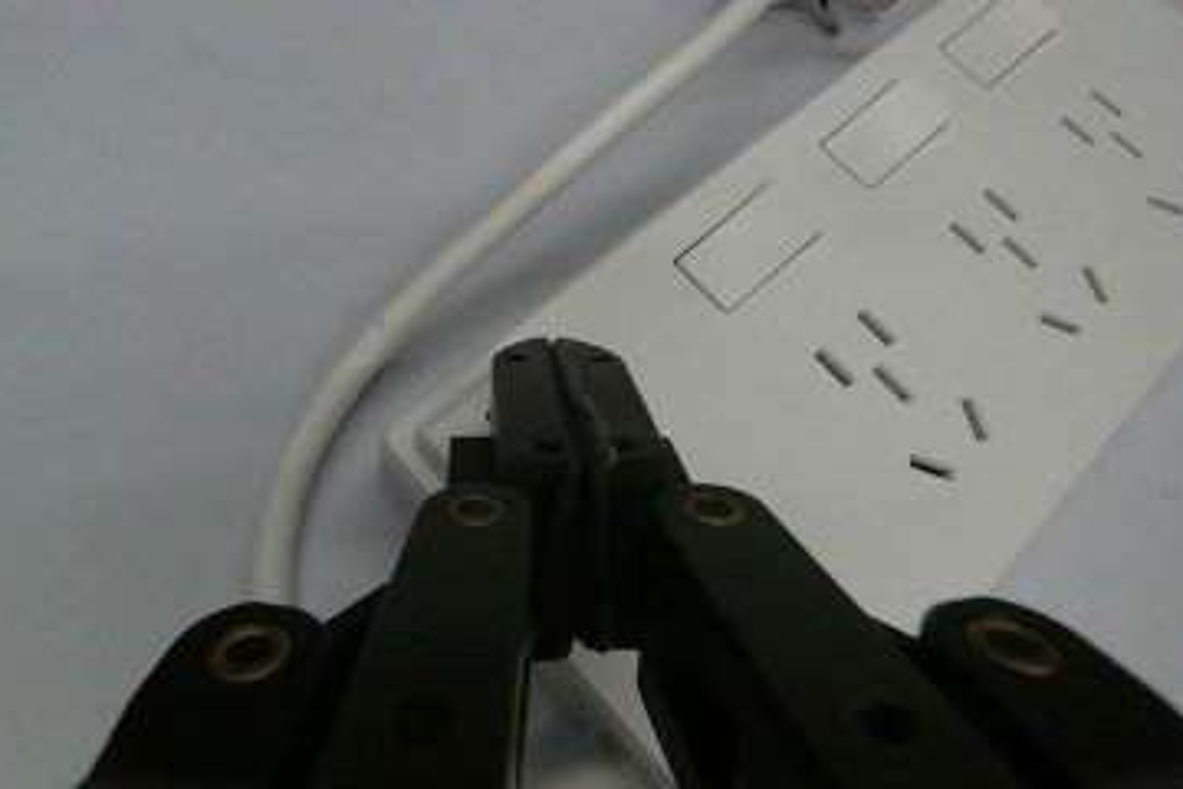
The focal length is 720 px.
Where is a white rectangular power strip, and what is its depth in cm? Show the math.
Position in the image: (895, 317)
Edges: (779, 128), (1130, 411)
Size in pixels = sqrt((1130 - 779)**2 + (411 - 128)**2) = 451 px
Physical size ~ 8.5 cm
Depth = focal length * physical size / size in pixels = 720 * 8.5 / 451 = 13.6 cm
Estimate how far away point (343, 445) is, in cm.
13.9
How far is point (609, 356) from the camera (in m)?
0.099
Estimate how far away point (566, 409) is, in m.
0.091
